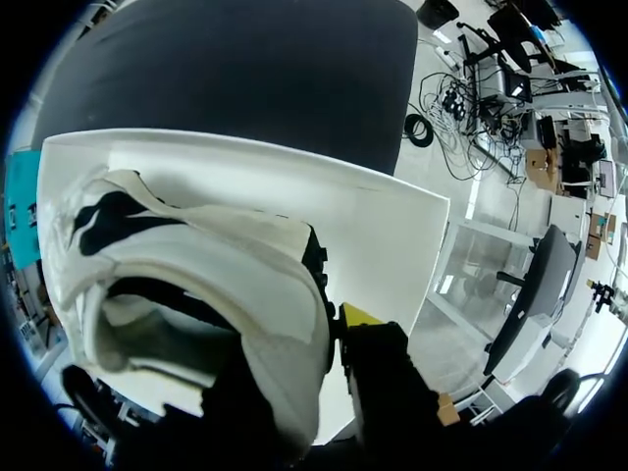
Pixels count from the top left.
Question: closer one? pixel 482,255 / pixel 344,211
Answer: pixel 344,211

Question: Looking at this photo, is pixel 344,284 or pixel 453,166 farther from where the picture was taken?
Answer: pixel 453,166

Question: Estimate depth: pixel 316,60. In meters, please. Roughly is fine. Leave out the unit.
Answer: 0.19

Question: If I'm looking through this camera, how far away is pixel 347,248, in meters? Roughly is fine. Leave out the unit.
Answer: 0.23

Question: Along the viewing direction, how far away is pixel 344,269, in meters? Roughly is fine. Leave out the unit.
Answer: 0.23

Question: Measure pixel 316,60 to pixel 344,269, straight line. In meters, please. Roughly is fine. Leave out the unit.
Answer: 0.26

